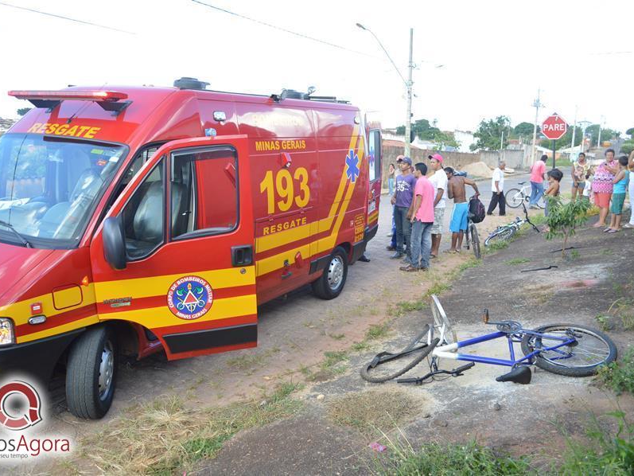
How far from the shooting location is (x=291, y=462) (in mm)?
3574

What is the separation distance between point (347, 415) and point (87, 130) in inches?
130

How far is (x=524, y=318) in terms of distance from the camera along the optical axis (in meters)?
6.15

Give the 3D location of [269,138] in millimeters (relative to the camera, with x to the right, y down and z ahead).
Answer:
(-559, -1169, 6305)

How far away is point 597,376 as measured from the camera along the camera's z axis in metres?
4.19

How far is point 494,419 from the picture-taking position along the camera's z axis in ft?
12.3

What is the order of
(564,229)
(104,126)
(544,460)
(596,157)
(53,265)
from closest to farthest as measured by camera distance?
1. (544,460)
2. (53,265)
3. (104,126)
4. (564,229)
5. (596,157)

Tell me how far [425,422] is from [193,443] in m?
1.71

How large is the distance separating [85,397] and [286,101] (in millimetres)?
4154

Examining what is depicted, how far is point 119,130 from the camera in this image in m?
4.71

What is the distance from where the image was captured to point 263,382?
5309mm

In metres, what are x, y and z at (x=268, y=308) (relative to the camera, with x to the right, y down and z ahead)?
(-0.70, 1.01, 7.72)

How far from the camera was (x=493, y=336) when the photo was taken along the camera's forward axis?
14.8 feet

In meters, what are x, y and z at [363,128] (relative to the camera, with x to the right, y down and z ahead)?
(0.75, -1.78, 8.77)

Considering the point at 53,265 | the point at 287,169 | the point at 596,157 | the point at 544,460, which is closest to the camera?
the point at 544,460

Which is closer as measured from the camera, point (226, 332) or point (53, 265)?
point (53, 265)

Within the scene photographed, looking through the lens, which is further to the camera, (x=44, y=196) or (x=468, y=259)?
(x=468, y=259)

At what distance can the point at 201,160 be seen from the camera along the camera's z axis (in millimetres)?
4863

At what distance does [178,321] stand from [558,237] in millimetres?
8476

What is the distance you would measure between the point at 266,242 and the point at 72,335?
8.32 ft

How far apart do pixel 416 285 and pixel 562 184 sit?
87.0 ft

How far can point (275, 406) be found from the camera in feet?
14.9

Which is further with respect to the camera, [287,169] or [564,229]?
[564,229]
